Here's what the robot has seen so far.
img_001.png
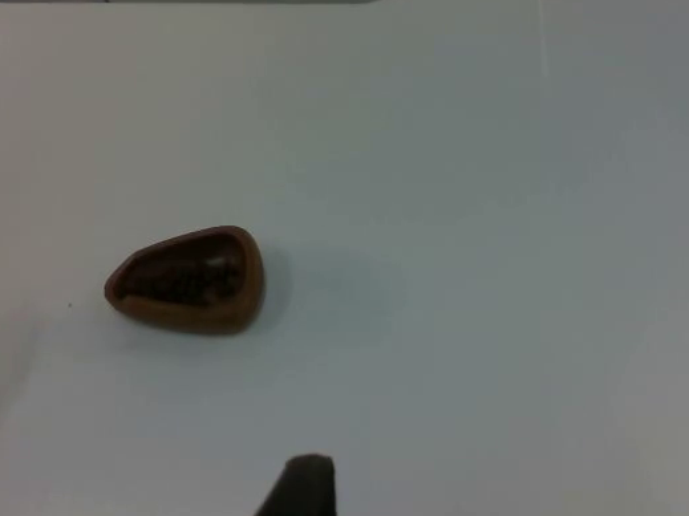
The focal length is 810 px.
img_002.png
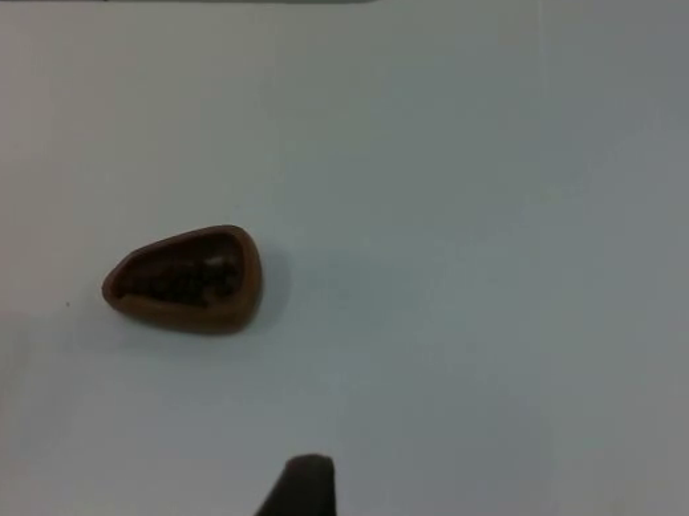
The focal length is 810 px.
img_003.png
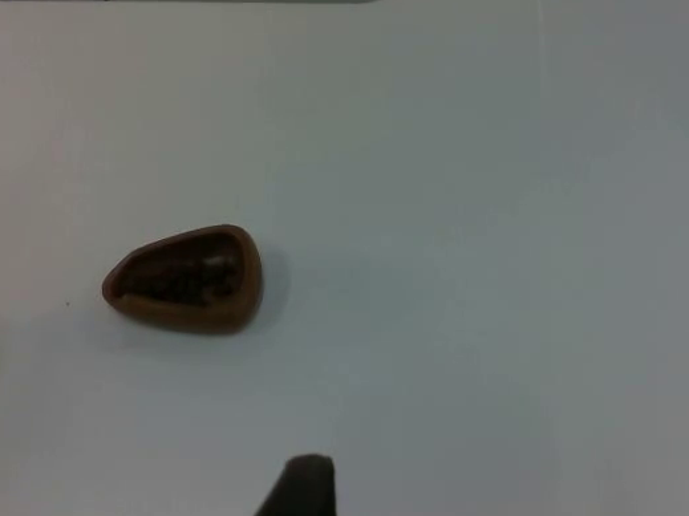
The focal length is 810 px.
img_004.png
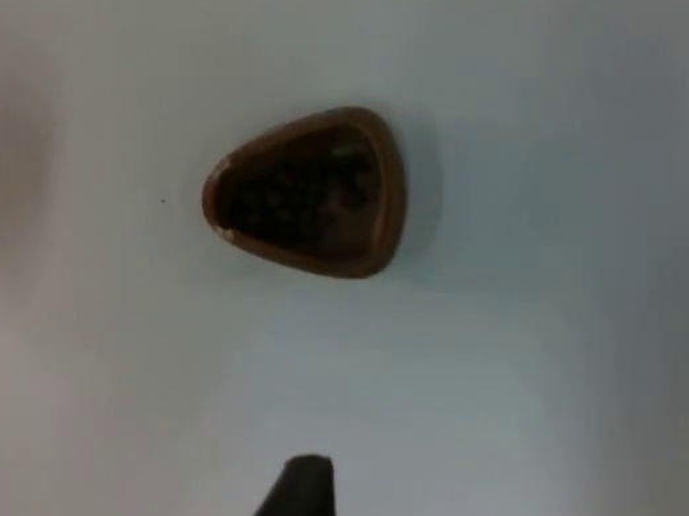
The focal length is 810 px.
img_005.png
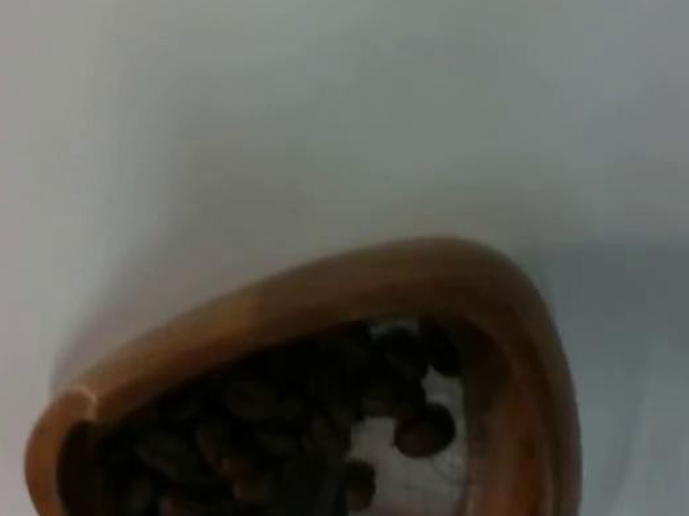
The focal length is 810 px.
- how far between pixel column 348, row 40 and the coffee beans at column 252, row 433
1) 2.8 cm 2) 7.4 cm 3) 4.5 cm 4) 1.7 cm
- 2
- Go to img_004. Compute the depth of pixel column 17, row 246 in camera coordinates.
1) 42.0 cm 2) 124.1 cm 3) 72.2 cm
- 1
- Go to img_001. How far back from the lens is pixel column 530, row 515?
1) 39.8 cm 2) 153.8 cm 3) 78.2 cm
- 1
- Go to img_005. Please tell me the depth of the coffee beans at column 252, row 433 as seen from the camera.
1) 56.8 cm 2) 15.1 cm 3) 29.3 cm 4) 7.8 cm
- 2
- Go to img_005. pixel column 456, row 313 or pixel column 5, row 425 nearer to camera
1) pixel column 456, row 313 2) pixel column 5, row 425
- 1
